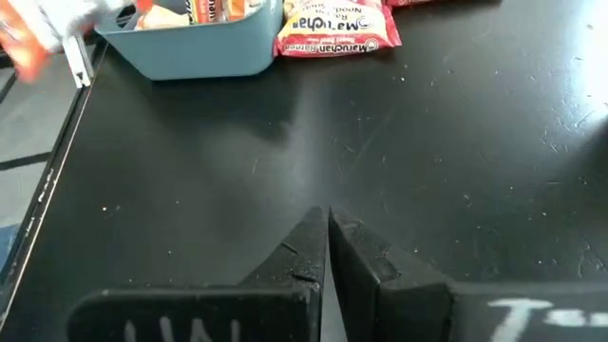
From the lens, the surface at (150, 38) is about 12.7 inches away.
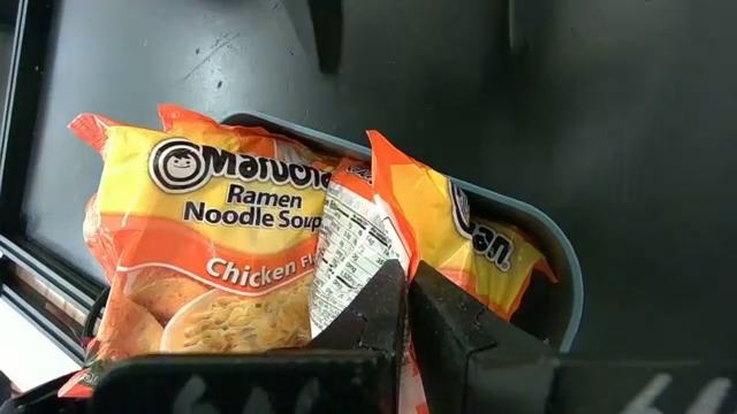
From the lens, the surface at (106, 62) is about 15.2 inches away.
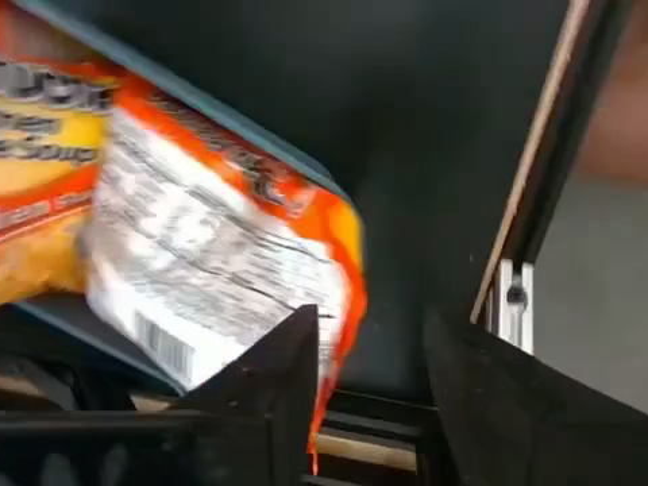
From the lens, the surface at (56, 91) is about 6.0 inches away.
